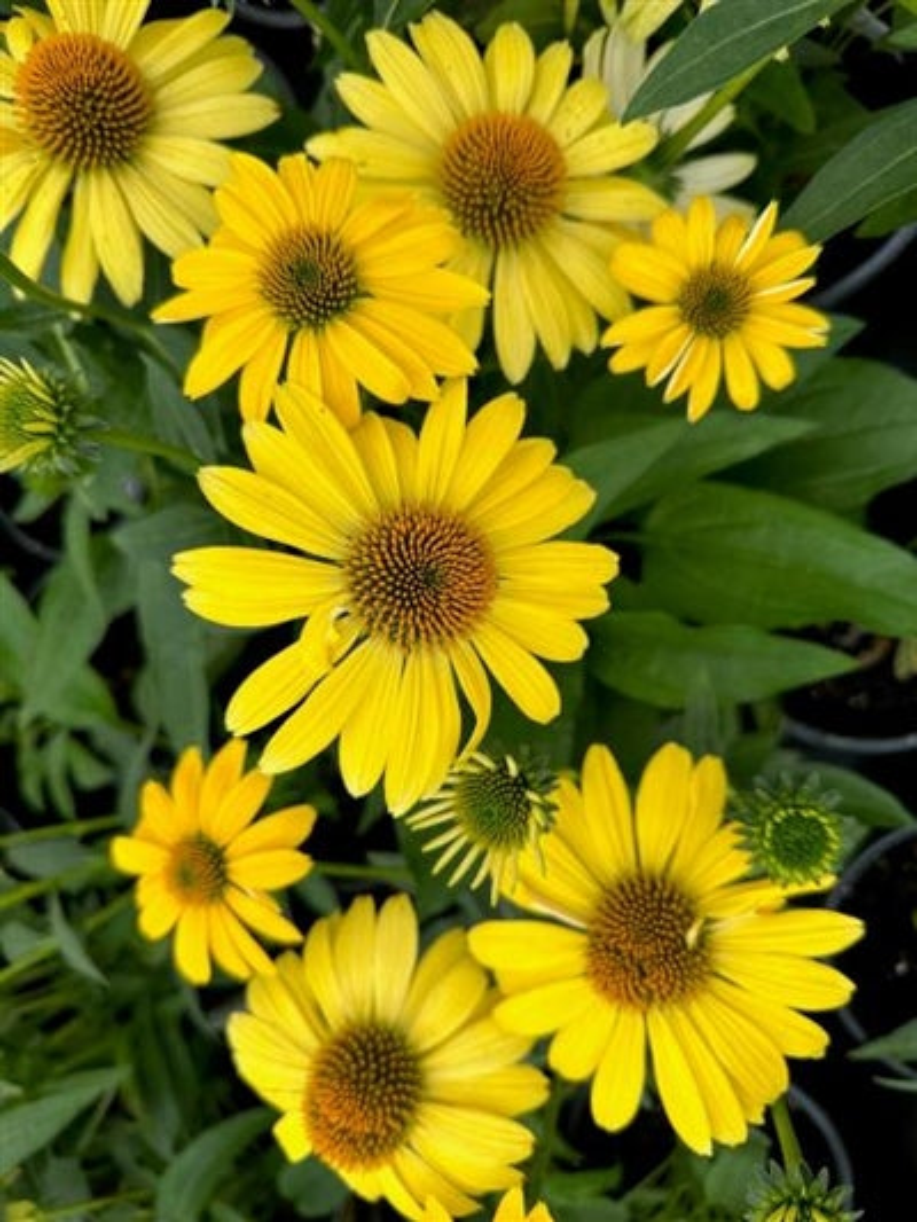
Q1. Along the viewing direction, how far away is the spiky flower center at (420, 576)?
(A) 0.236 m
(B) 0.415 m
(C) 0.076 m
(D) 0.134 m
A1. (B)

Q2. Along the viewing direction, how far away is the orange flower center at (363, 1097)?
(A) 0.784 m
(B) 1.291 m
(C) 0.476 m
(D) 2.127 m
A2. (C)

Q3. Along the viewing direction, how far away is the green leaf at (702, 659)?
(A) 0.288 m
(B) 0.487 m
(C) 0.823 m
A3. (B)

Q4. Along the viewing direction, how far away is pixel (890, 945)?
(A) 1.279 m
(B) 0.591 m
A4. (B)

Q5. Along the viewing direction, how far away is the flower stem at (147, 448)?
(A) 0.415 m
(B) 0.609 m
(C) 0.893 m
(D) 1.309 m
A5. (A)

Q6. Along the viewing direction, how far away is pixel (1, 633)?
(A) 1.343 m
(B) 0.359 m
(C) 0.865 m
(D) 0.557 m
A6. (D)

